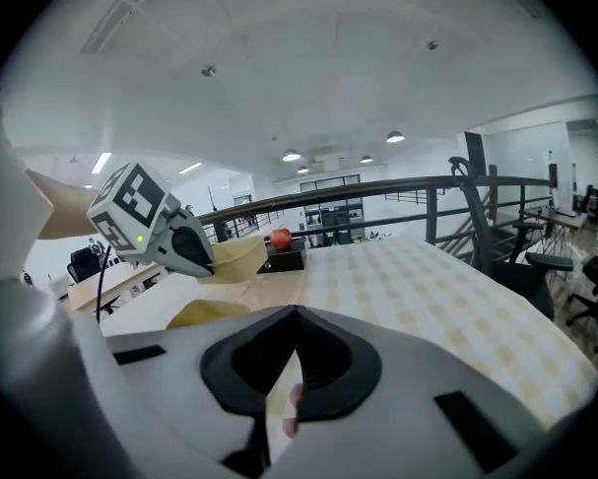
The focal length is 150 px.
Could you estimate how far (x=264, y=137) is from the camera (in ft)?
13.20

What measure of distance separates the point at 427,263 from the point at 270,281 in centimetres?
49.3

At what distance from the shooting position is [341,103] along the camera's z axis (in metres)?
2.93

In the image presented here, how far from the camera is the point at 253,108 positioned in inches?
106.82

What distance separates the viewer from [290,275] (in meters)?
0.48

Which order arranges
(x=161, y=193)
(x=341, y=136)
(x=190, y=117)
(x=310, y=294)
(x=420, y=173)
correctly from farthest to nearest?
(x=341, y=136) > (x=420, y=173) > (x=190, y=117) > (x=310, y=294) > (x=161, y=193)

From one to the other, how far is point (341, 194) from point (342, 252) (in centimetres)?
36.4

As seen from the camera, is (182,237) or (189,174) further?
(189,174)

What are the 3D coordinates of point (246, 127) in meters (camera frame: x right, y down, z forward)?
(-1.426, -3.063, 3.356)

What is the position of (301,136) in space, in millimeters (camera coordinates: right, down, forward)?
(110, -3434, 4355)

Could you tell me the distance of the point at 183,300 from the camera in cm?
40.2

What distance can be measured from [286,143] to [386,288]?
5.59 m

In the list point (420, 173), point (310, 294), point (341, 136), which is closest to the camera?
point (310, 294)

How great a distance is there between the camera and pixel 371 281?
36.8cm

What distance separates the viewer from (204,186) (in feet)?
15.62

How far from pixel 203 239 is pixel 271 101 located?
3.96 metres

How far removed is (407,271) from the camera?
367 mm

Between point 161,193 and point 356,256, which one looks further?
point 356,256

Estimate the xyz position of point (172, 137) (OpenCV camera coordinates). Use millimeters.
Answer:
(-2217, -1780, 1804)

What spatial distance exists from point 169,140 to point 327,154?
537.7 cm

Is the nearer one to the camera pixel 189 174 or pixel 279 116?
pixel 279 116

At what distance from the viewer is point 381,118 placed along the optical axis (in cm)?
343.9

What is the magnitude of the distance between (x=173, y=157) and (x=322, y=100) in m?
3.52
